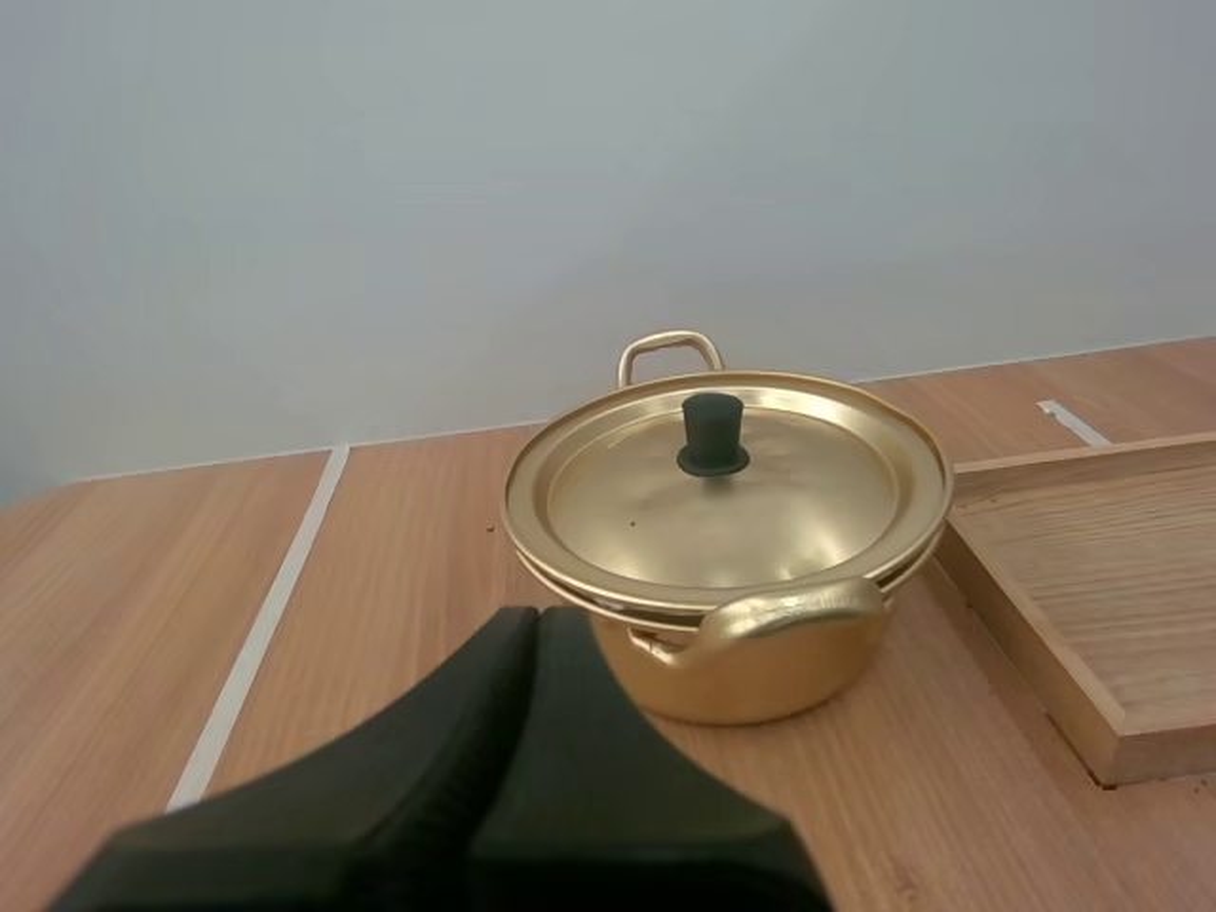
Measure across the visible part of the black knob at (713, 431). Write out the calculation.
Actual span ≈ 3.0 cm
Edges: (713, 394), (713, 475)
Apparent span = 475 - 394 = 81 px
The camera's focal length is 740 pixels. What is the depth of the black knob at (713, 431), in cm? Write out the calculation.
Distance = focal length × actual span / apparent span = 740 × 3.0 / 81 = 27.4 cm
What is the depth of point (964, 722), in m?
0.263
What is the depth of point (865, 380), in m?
0.504
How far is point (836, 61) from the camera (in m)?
0.400
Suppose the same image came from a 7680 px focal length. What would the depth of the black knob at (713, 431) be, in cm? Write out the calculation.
Distance = focal length × actual span / apparent span = 7680 × 3.0 / 81 = 284.4 cm
